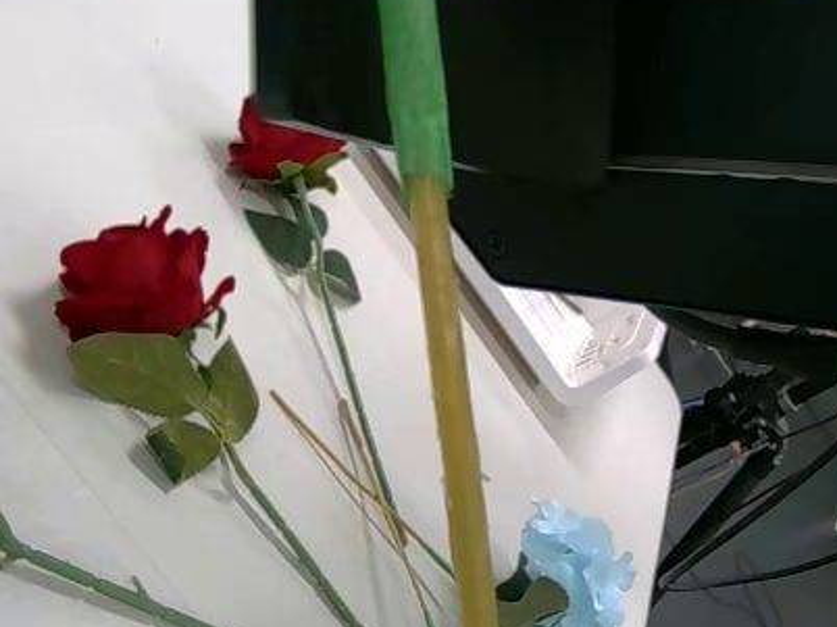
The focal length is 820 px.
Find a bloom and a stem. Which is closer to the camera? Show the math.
Bloom: at (144, 276), depth ~ 39.7 cm
Stem: at (323, 590), depth ~ 45.3 cm
Depths: 39.7 < 45.3
Closer: bloom
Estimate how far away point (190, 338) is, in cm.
44.7
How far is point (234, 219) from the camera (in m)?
0.57
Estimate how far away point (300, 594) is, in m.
0.44
